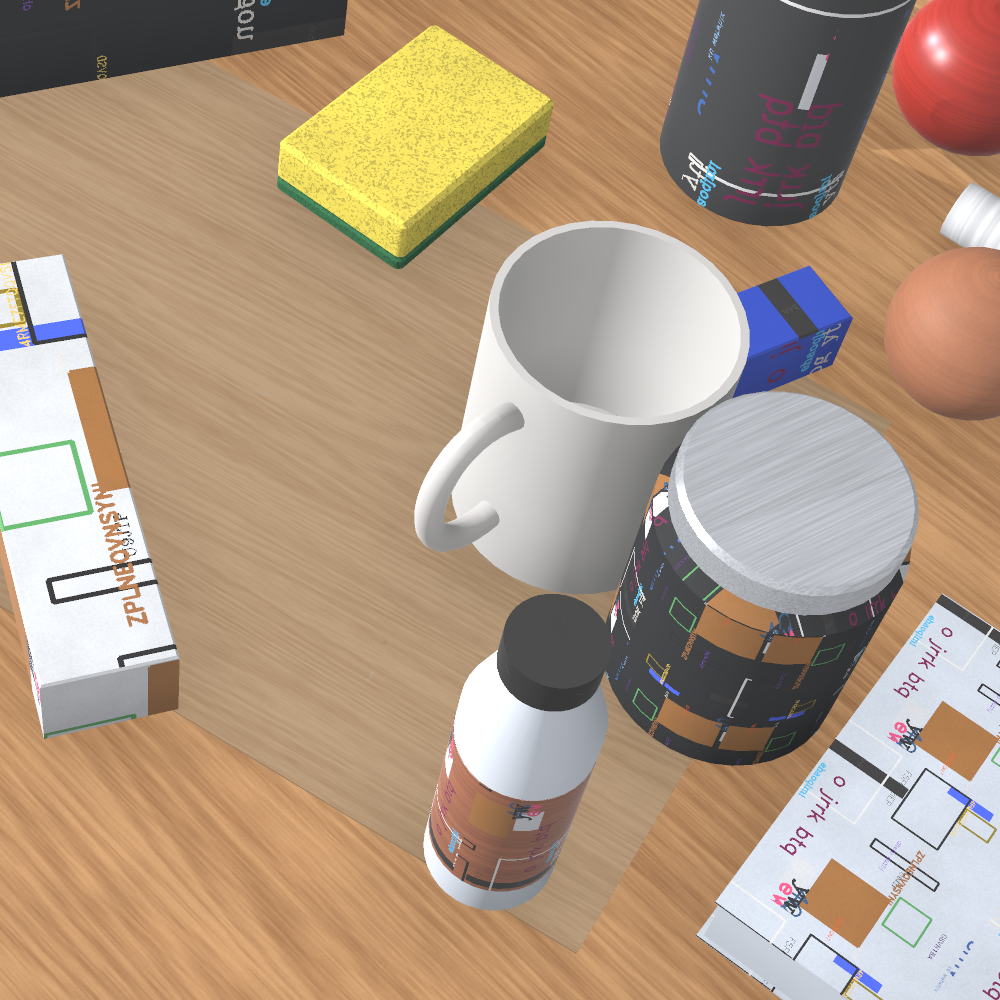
How far would I have to move to get from the jar seen at column 759, row 576 to the box seen at column 72, row 520 in a straight line?
A. 5 centimetres
B. 23 centimetres
C. 11 centimetres
D. 3 centimetres
=> B.
What distance is the box seen at column 72, row 520 from the camera at?
A. 684 centimetres
B. 313 centimetres
C. 144 centimetres
D. 66 centimetres
=> D.
Give me the range from the camera to pixel column 383, row 803.
A. 65 centimetres
B. 45 centimetres
=> A.
Are the camera and the sponge seen at column 414, row 145 separated by more than 30 centimetres?
A. Yes
B. No
=> A.
How far is it from the sponge seen at column 414, row 145 over to the mug seen at column 598, row 353?
A. 13 centimetres
B. 22 centimetres
=> A.
So how far away from us is the jar seen at column 759, row 576 in this picture?
A. 59 centimetres
B. 97 centimetres
C. 36 centimetres
=> A.
The mug seen at column 598, row 353 is how far from the camera?
A. 73 centimetres
B. 344 centimetres
C. 159 centimetres
D. 747 centimetres
=> A.
